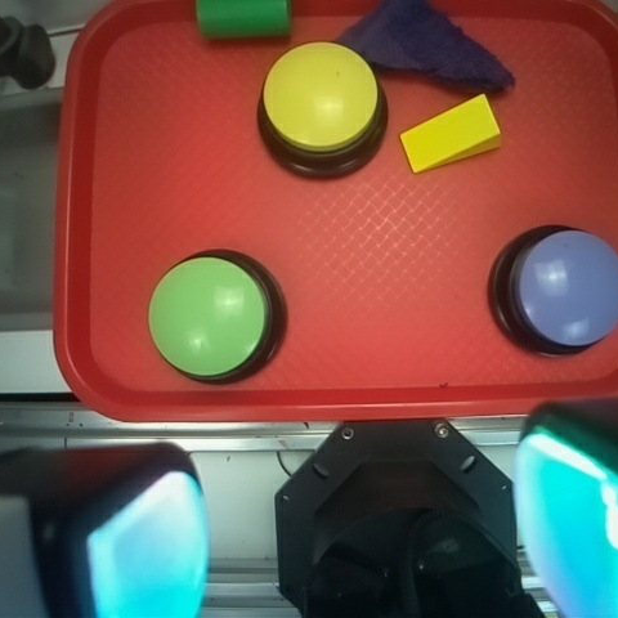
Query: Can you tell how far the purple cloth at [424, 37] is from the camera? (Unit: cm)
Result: About 28.5 centimeters from the camera.
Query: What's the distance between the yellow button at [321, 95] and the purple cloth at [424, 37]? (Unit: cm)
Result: Just about 9.6 centimeters.
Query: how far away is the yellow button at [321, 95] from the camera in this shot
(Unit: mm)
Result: About 251 millimeters from the camera.
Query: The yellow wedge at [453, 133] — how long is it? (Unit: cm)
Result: It's about 6.2 centimeters long.
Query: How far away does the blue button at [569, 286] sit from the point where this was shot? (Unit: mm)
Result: Its depth is about 250 millimeters.
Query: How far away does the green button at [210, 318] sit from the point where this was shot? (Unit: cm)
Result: It's 24.3 centimeters away.
